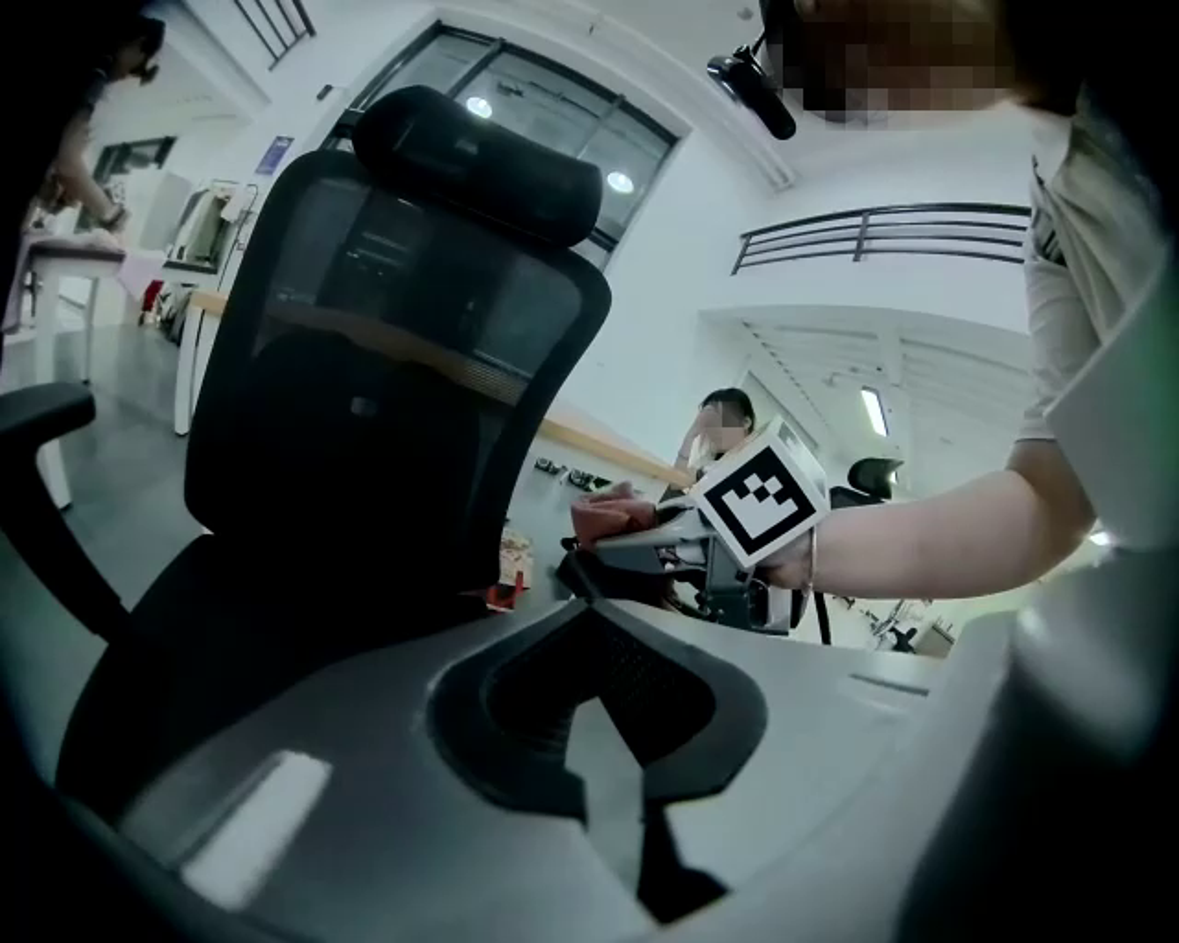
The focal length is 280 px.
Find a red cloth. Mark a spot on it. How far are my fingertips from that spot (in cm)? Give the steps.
Where the fingertips would meet: at (608, 597), depth ≈ 11.0 cm
Red cloth: at (612, 512), depth ≈ 24.6 cm
Forward = object depth - fingertip depth = 24.6 - 11.0 = 13.6 cm
Right of the fingertips ≈ 1.3 cm
Down from the fingertips ≈ -1.4 cm
Total distance = √(forward² + right² + down²) = √(13.6² + 1.3² + (-1.4)²) = 13.7 cm
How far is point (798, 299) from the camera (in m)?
1.83
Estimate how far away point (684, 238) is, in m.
2.50
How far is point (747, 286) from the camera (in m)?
2.37
